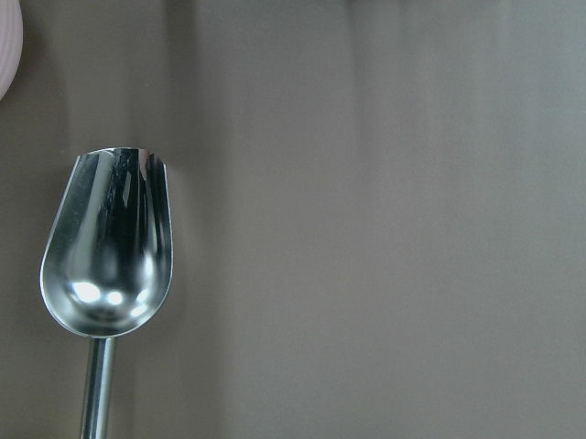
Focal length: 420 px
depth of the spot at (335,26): 34.7 cm
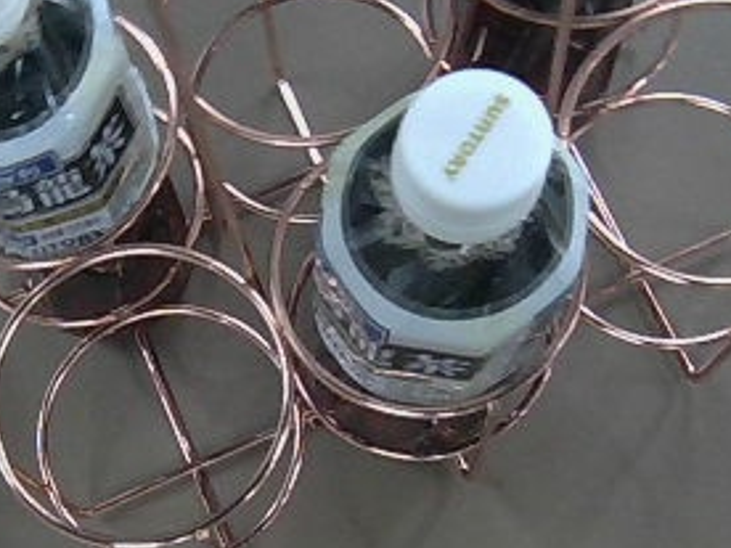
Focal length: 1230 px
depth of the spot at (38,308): 45.8 cm
